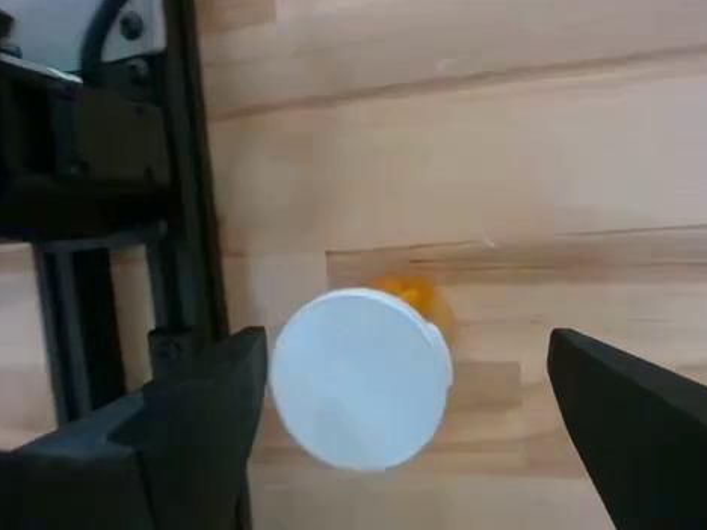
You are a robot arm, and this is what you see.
Q: Tell me if the white cap seen at x=361, y=379 is further right than the fingers. (yes/no)
A: No
